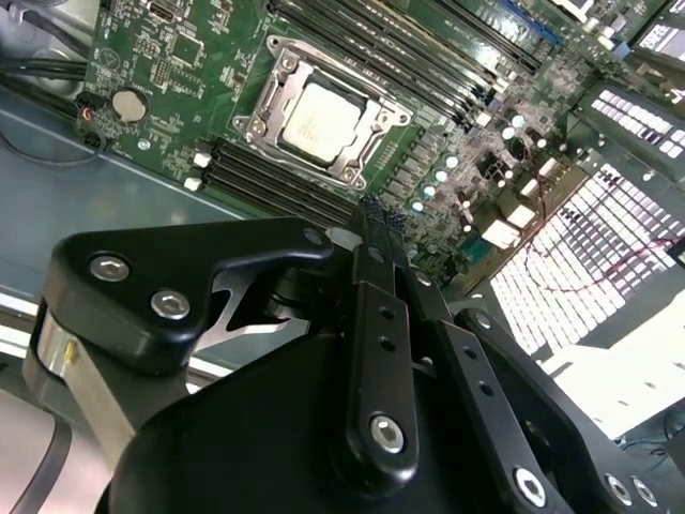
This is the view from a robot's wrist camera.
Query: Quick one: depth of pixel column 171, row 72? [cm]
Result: 26.3 cm
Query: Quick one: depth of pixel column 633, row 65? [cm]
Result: 21.9 cm
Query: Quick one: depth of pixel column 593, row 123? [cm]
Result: 26.2 cm
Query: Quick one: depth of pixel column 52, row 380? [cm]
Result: 8.0 cm
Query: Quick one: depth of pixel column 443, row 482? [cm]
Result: 6.7 cm
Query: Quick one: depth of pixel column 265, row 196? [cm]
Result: 31.3 cm
